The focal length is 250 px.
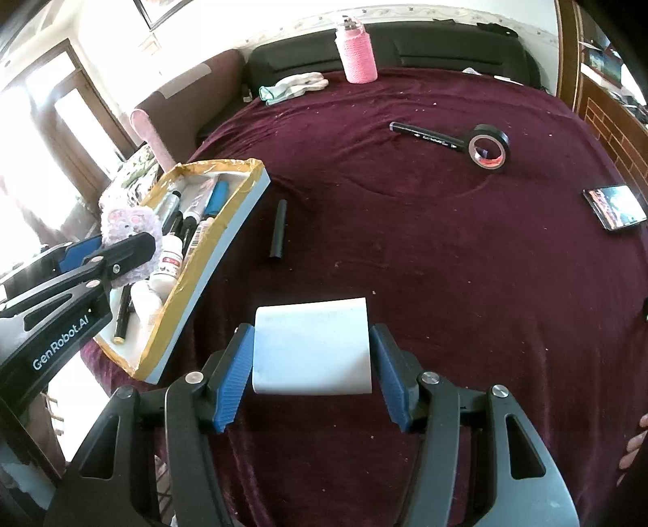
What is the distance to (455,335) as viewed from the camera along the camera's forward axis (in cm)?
16.0

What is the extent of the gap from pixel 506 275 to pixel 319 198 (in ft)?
0.696

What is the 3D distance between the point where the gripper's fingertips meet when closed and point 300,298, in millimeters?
87

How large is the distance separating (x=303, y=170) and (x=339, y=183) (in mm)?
64

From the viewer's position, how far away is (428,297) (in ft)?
0.599

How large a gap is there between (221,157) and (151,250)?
35.5 centimetres

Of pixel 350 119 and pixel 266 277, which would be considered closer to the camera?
pixel 266 277

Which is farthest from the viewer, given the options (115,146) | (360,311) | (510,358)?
(115,146)

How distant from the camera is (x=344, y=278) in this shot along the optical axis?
0.704ft

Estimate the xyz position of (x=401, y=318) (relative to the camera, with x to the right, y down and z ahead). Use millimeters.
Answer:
(69, 41, 181)

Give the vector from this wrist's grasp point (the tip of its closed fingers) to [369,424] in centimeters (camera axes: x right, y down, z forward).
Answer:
(3.9, 7.3, 1.6)

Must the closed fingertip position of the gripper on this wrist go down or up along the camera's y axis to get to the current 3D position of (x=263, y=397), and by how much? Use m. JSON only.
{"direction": "down", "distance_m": 0.066}

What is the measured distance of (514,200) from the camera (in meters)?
0.201

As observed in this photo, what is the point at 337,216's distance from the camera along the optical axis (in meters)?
0.255

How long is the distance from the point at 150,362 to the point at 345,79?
696mm

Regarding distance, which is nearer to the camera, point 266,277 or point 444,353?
point 444,353

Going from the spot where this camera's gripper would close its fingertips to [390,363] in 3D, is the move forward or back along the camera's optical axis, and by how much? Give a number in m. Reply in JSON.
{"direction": "back", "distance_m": 0.045}

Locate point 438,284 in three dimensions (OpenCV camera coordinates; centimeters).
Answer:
(10.4, 1.5, 18.5)

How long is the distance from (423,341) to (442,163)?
219 millimetres

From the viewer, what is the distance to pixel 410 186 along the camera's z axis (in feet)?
0.820

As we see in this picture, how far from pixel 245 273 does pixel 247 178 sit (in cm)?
11.5

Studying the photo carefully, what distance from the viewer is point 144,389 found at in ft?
0.635

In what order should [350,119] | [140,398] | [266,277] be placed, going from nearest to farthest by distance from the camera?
[140,398] < [266,277] < [350,119]

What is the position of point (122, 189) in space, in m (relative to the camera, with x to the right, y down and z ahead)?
(-1.671, -0.675, 1.678)

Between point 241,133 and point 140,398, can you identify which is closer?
point 140,398

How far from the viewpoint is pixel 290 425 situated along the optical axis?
0.517 ft

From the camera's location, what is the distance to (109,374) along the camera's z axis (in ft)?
0.700
